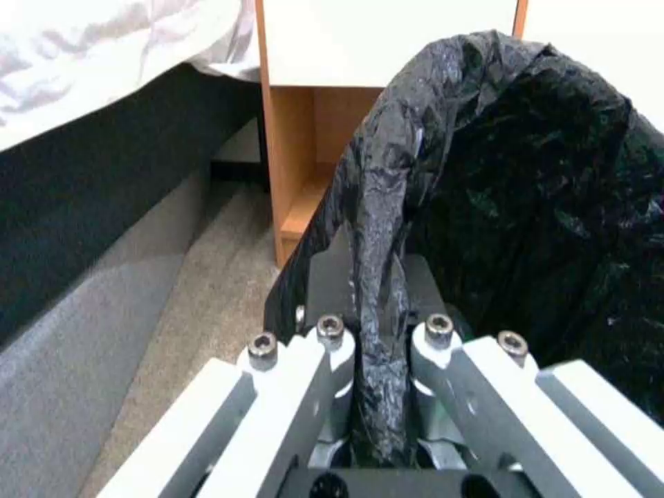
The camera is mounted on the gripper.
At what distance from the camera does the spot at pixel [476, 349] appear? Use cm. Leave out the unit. 7.8
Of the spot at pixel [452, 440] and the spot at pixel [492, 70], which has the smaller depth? spot at pixel [452, 440]
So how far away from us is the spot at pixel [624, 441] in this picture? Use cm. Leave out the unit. 6.1
